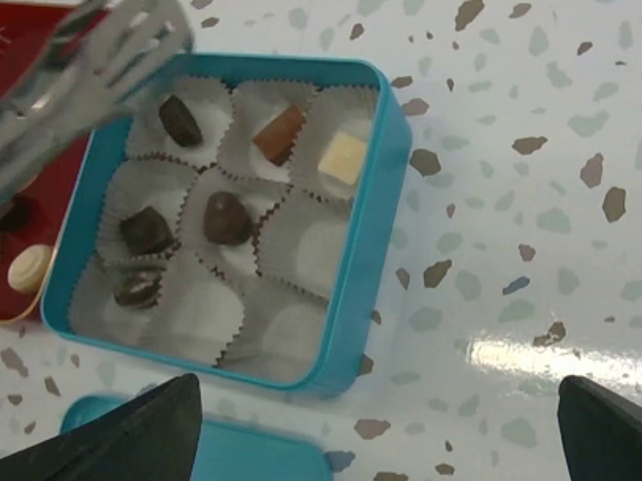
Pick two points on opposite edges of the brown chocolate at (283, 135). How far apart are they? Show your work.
Actual span: about 3.5 cm
Endpoints: (264, 155), (305, 114)
Apparent span = sqrt((305 - 264)^2 + (155 - 114)^2) = 58 px
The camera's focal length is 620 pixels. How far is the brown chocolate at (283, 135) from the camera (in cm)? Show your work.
Distance from the camera = focal length * actual span / apparent span = 620 * 3.5 / 58 = 37.4 cm
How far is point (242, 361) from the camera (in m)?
0.363
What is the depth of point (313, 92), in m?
0.376
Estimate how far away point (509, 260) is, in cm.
35.1
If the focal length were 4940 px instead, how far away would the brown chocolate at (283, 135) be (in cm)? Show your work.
Distance from the camera = focal length * actual span / apparent span = 4940 * 3.5 / 58 = 298.1 cm
